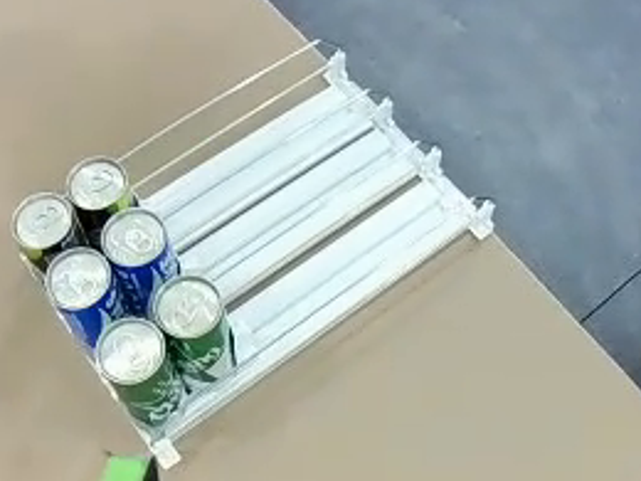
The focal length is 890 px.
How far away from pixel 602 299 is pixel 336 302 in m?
1.14

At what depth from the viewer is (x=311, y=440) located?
74.9 centimetres

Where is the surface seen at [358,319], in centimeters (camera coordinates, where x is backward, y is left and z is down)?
(-79.9, -3.4, 7.1)

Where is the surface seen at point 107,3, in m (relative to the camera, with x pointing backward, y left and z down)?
(-0.976, 0.247, -0.269)

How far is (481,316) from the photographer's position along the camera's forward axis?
80.1cm

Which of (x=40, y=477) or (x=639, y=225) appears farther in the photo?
(x=639, y=225)

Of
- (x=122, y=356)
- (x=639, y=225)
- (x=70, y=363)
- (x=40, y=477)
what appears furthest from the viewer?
(x=639, y=225)

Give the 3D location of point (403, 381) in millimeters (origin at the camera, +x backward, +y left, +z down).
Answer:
(-774, -72, 124)

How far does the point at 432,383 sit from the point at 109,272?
11.73 inches

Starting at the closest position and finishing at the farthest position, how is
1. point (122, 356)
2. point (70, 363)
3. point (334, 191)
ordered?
1. point (122, 356)
2. point (70, 363)
3. point (334, 191)

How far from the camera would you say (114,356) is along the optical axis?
636mm

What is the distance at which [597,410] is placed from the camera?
75.9cm

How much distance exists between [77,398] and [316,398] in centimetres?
21.4

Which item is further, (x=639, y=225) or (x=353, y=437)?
(x=639, y=225)

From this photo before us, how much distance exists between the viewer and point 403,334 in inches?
31.21

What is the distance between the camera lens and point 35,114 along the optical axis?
0.91 m

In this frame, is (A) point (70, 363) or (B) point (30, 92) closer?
(A) point (70, 363)

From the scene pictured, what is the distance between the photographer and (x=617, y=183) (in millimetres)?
1916

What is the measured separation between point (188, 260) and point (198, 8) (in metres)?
0.32

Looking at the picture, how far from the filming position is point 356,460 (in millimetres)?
742

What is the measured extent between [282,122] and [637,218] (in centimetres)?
122.9

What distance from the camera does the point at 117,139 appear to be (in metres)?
0.89

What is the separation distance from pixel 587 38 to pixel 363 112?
4.594 ft
